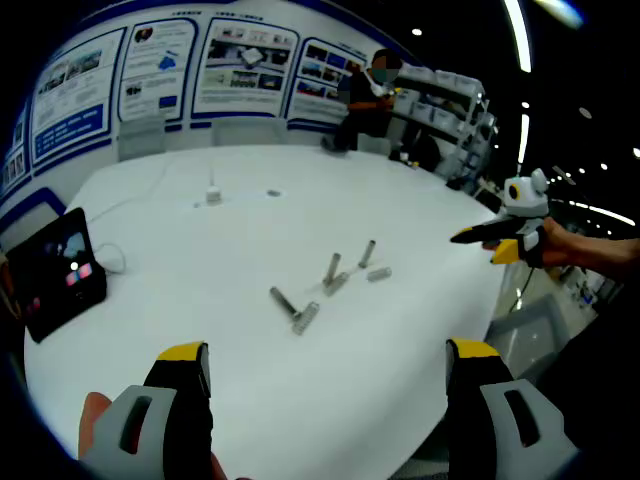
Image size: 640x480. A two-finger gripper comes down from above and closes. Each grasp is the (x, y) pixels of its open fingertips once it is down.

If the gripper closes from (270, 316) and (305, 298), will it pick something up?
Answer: Yes

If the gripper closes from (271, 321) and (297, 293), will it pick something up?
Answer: Yes

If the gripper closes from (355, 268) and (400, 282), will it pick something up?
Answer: No

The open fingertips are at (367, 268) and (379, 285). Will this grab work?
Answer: No

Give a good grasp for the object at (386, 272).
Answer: [[358, 279], [395, 271]]

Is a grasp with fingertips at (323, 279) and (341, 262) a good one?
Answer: Yes

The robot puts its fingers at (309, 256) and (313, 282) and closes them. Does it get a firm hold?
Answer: No

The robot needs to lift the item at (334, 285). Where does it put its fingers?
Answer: [[313, 267], [349, 272]]

